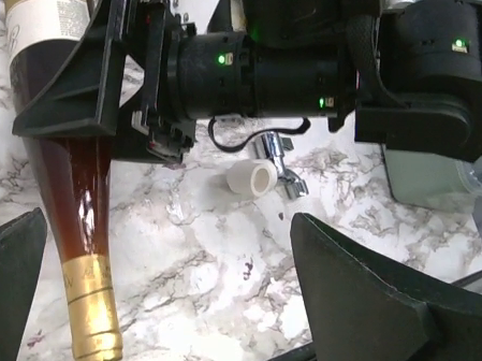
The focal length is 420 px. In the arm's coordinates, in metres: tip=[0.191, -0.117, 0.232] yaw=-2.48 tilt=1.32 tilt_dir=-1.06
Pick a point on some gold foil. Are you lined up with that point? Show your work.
Gold foil: pixel (93, 323)
Going straight down, the gripper lands at: (64, 274)
Gap right in the image: about 0.018 m
Gap up in the image: about -0.029 m
Image right, in the arm's axes = (cos(yaw), sin(yaw)) = (cos(-2.48), sin(-2.48)) = (-0.789, -0.614)
Image up, in the arm's axes = (-sin(yaw), cos(yaw)) = (0.614, -0.789)
Move = gap right * image right + gap up * image up = 0.018 * (-0.789, -0.614) + (-0.029) * (0.614, -0.789) = (-0.032, 0.012) m
New position = tip + move = (0.191, -0.117) + (-0.032, 0.012) = (0.159, -0.105) m
Length of the move = sqrt((-0.032)^2 + 0.012^2) = 0.034 m
Lined up (within 0.02 m)? 0.034 >= 0.02, so no
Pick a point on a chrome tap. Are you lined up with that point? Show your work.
Chrome tap: pixel (271, 146)
Going straight down, the gripper lands at: (64, 274)
Gap right in the image: about 0.235 m
Gap up in the image: about 0.171 m
Image right, in the arm's axes = (cos(yaw), sin(yaw)) = (cos(-2.48), sin(-2.48)) = (-0.789, -0.614)
Image up, in the arm's axes = (-sin(yaw), cos(yaw)) = (0.614, -0.789)
Move = gap right * image right + gap up * image up = 0.235 * (-0.789, -0.614) + 0.171 * (0.614, -0.789) = (-0.080, -0.279) m
New position = tip + move = (0.191, -0.117) + (-0.080, -0.279) = (0.111, -0.396) m
Length of the move = sqrt((-0.080)^2 + (-0.279)^2) = 0.290 m
Lined up (within 0.02 m)? 0.290 >= 0.02, so no
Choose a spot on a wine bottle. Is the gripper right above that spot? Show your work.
Wine bottle: pixel (48, 2)
Going straight down, the gripper lands at: (64, 274)
Gap right in the image: about -0.036 m
Gap up in the image: about 0.196 m
Image right, in the arm's axes = (cos(yaw), sin(yaw)) = (cos(-2.48), sin(-2.48)) = (-0.789, -0.614)
Image up, in the arm's axes = (-sin(yaw), cos(yaw)) = (0.614, -0.789)
Move = gap right * image right + gap up * image up = -0.036 * (-0.789, -0.614) + 0.196 * (0.614, -0.789) = (0.149, -0.133) m
New position = tip + move = (0.191, -0.117) + (0.149, -0.133) = (0.340, -0.250) m
Length of the move = sqrt(0.149^2 + (-0.133)^2) = 0.200 m
Lined up (within 0.02 m)? 0.200 >= 0.02, so no
